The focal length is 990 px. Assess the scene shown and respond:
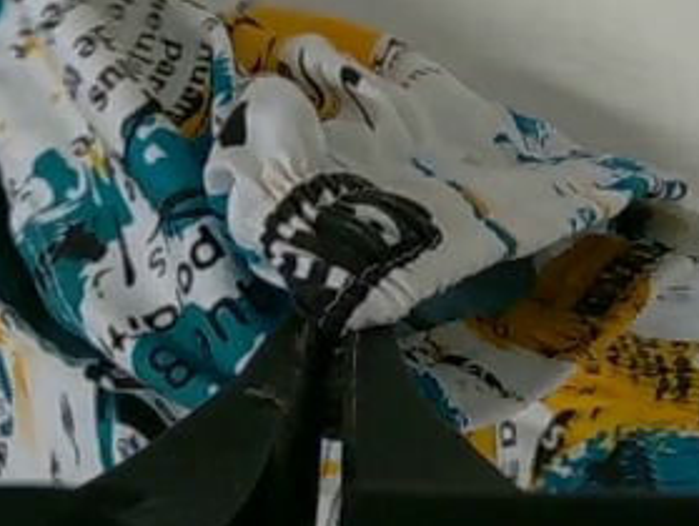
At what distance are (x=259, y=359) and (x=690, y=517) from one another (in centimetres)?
8.5

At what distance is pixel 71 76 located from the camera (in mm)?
201

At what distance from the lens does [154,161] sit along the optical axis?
184 millimetres

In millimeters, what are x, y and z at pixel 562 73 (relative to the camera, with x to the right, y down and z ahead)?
(67, -60, 304)

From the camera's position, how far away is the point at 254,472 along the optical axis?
0.083m

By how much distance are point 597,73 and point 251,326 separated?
17.6 cm

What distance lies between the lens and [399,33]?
32.5 cm

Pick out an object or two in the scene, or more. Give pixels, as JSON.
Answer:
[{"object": "gathered waistband", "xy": [344, 236]}]

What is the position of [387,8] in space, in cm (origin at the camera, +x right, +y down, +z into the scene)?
(1.3, -8.6, 32.8)

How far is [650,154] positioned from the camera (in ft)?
0.963

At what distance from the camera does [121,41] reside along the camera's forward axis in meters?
0.200

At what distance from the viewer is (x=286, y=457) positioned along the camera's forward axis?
0.089 m

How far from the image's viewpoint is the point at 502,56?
1.023ft
